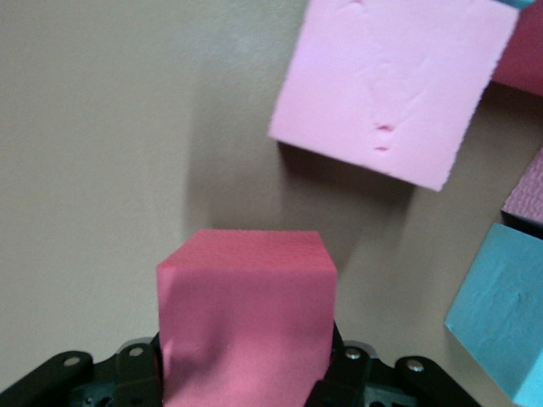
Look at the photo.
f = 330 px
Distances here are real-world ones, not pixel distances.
### Based on this photo, what's the distance between the spot at pixel (170, 234) and the spot at pixel (124, 161)?
1.8 inches.

### I'm checking: the spot at pixel (170, 234) further than 9 inches from the camera? True or false?
False.

### The spot at pixel (124, 161) and the spot at pixel (448, 21): which is further from the camera?
The spot at pixel (124, 161).

### Compute the norm of the vector from the spot at pixel (366, 141) to the spot at pixel (3, 181).
7.6 inches.

### How far is the spot at pixel (524, 67) from where the picture was taken?
5.3 inches.

### What's the camera's distance to the spot at pixel (442, 47)?
4.1 inches.

### Of the spot at pixel (366, 141) and the spot at pixel (3, 181), which has the smaller depth?
The spot at pixel (366, 141).

### Measure the spot at pixel (524, 67) to the spot at pixel (442, 47), straight line.
2.3 inches.

